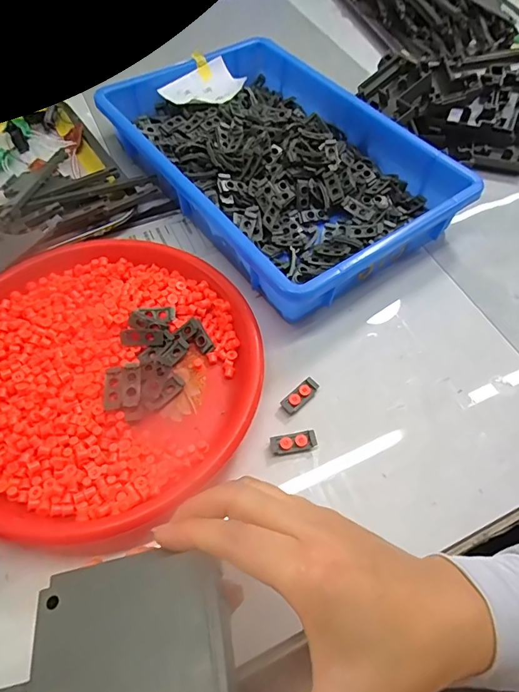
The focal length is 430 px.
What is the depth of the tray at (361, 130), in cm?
46.5
